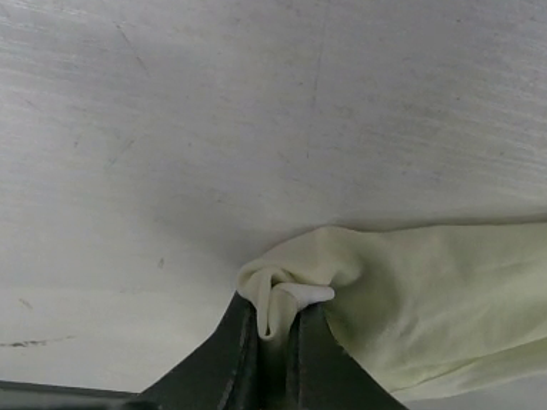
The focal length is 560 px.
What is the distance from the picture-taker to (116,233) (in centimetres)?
13.6

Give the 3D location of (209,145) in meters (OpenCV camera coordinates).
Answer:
(-0.012, -0.012, 0.112)

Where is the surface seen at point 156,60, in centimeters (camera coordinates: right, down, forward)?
(-1.9, -2.4, 9.6)

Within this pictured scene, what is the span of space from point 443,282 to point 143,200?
0.07 meters

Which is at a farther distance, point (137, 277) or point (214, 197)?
point (137, 277)

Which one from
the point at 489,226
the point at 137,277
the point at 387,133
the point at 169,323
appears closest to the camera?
the point at 387,133

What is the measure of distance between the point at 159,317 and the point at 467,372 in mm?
94

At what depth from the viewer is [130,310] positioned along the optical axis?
0.17 m

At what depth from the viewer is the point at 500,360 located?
6.23 inches

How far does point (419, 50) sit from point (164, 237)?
75 millimetres

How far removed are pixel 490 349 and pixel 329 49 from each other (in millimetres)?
100

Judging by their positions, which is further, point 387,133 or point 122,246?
point 122,246

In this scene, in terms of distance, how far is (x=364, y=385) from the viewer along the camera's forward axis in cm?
8.1

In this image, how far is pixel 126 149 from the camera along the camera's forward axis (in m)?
0.11

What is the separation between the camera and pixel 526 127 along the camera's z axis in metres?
0.11

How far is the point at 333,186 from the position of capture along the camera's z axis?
0.12 metres

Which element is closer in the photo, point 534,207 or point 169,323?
point 534,207

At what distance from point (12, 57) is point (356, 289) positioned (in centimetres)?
9.2

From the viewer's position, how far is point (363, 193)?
0.12m

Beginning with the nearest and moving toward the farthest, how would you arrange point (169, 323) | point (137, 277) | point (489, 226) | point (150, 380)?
point (489, 226), point (137, 277), point (169, 323), point (150, 380)

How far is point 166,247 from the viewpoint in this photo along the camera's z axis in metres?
0.14

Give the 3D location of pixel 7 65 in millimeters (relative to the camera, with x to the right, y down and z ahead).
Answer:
(-45, -23, 98)

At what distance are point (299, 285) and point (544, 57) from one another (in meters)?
0.07
